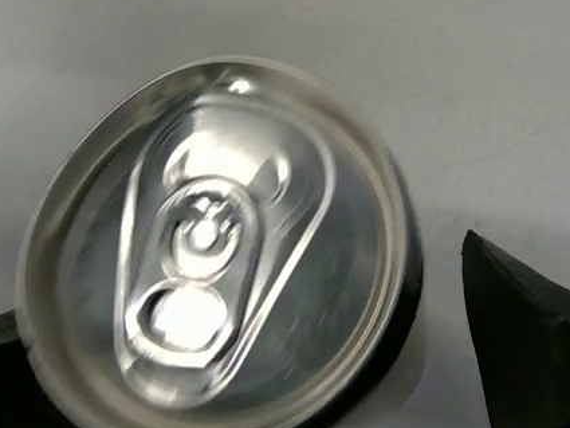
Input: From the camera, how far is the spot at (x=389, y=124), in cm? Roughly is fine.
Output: Around 23 centimetres.
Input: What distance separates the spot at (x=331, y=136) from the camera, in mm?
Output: Around 77 millimetres.
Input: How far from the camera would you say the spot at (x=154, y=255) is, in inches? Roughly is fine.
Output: Around 3 inches.
